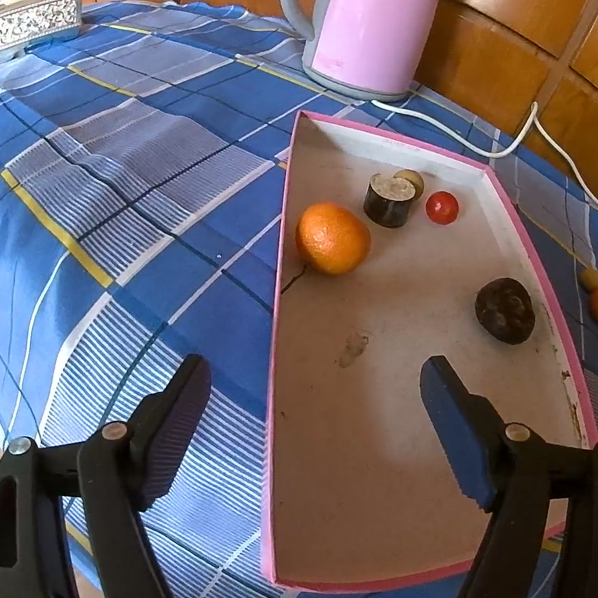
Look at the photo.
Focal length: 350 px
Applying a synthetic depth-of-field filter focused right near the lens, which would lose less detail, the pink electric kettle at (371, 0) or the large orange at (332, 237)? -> the large orange
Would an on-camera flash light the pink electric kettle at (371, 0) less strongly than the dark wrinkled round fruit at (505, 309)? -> yes
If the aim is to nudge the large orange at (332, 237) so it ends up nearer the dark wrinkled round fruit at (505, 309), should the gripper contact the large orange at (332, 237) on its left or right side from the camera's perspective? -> left
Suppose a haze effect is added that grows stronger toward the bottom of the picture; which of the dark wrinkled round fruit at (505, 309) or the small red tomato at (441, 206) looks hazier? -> the dark wrinkled round fruit
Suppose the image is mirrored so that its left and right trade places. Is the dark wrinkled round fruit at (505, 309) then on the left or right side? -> left
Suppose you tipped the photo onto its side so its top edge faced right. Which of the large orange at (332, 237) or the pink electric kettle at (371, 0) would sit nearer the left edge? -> the large orange
